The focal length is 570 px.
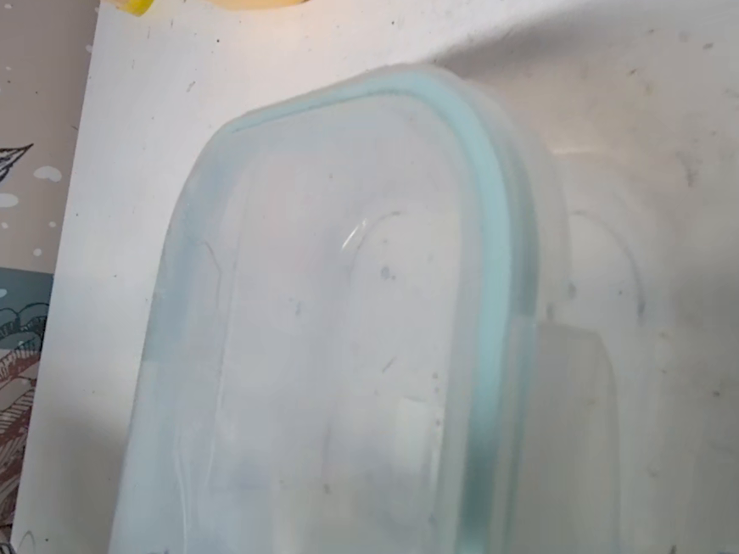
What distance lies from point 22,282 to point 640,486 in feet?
2.500

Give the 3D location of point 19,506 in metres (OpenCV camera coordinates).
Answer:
(-0.356, 0.219, 0.642)

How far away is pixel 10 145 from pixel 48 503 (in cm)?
40.1

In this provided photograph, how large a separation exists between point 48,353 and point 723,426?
671 mm

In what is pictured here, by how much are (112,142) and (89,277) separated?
0.392 feet

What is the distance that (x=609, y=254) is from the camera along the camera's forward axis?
0.133 metres

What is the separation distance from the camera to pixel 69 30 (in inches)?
29.85

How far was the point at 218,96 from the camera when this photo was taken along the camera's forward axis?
0.358m

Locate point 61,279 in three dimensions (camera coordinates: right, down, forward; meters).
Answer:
(-0.322, 0.001, 0.651)

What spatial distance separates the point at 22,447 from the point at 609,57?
2.551ft

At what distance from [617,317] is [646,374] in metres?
0.014

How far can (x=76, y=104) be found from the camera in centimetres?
76.3

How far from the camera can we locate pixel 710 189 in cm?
11.6

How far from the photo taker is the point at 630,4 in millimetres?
135

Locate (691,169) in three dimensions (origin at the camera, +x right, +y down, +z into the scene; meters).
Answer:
(0.072, -0.022, 0.119)

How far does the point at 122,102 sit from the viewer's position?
550 millimetres

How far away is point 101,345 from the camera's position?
1.591ft

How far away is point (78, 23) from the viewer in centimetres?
76.4
